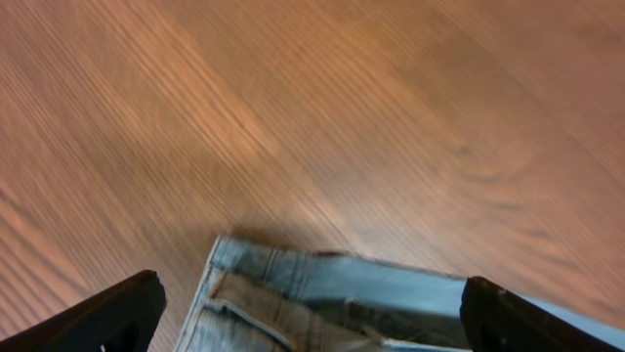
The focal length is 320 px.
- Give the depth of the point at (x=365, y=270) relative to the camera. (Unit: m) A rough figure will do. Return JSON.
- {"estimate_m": 0.24}
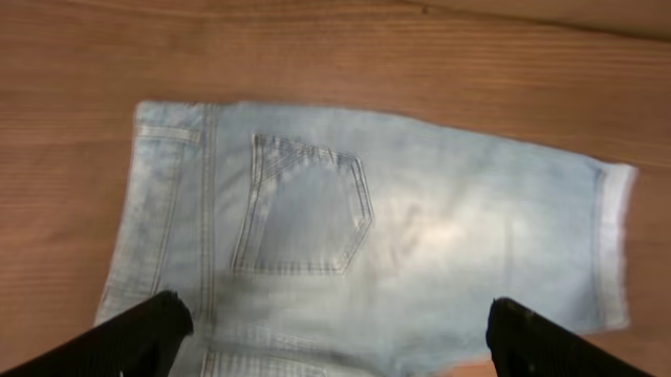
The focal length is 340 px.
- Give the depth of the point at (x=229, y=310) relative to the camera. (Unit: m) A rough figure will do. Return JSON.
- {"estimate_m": 0.33}
